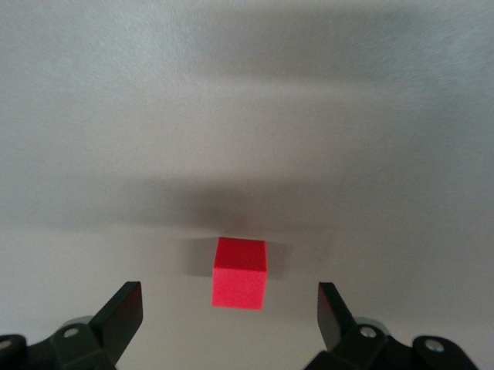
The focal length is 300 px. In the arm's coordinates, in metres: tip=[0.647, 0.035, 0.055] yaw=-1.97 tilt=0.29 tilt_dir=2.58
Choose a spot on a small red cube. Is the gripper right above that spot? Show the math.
Small red cube: pixel (241, 261)
Where the gripper would land: (235, 266)
Error right in the picture: about 0.003 m
Error up in the picture: about 0.000 m
Picture right, in the arm's axes = (cos(yaw), sin(yaw)) = (cos(-1.97), sin(-1.97)) = (-0.389, -0.921)
Picture up, in the arm's axes = (-sin(yaw), cos(yaw)) = (0.921, -0.389)
Move = error right * picture right + error up * picture up = 0.003 * (-0.389, -0.921) + 0.000 * (0.921, -0.389) = (-0.001, -0.003) m
Goal = tip + move = (0.647, 0.035) + (-0.001, -0.003) = (0.646, 0.032) m
Length of the move = sqrt((-0.001)^2 + (-0.003)^2) = 0.003 m
Lined up (within 0.02 m)? 0.003 < 0.02, so yes
